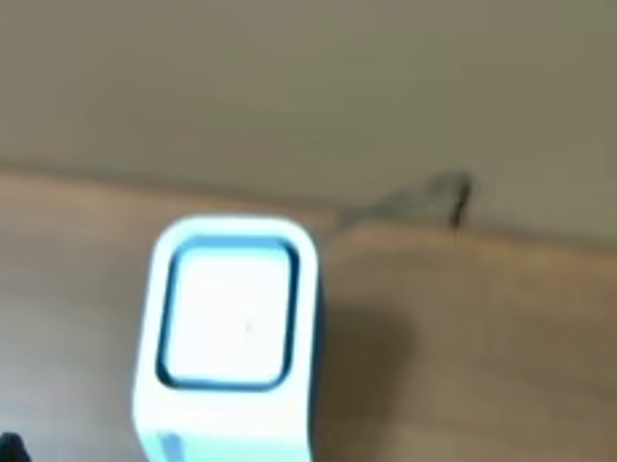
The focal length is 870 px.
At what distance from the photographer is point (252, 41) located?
48.6 centimetres

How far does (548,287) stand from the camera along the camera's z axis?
1.775 ft

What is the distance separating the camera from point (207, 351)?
18.38 inches

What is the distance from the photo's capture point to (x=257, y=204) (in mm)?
612

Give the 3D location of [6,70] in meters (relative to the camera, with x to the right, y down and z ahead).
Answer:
(-0.185, -0.101, 0.570)

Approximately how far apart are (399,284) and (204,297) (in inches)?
5.46

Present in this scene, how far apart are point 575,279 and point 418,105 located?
0.519 feet

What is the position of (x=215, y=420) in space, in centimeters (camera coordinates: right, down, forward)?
(-4.4, 9.4, 45.4)

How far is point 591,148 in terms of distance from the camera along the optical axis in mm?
480

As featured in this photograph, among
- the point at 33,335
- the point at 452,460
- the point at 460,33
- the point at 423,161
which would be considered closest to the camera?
the point at 460,33

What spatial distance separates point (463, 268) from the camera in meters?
0.558

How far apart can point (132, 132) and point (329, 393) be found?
0.215m

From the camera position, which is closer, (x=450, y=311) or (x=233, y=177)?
(x=450, y=311)

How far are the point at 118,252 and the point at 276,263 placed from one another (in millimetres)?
167

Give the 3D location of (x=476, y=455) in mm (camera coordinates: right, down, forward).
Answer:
(95, 125, 486)

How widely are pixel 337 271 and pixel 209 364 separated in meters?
0.134

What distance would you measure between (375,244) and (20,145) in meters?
0.257

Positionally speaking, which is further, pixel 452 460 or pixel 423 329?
pixel 423 329

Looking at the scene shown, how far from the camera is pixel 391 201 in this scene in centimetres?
57.4

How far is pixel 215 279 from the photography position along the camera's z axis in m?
0.479

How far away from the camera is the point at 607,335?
1.693ft

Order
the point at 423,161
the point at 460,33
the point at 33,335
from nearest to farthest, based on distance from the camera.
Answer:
1. the point at 460,33
2. the point at 423,161
3. the point at 33,335

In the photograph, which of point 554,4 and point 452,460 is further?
point 452,460
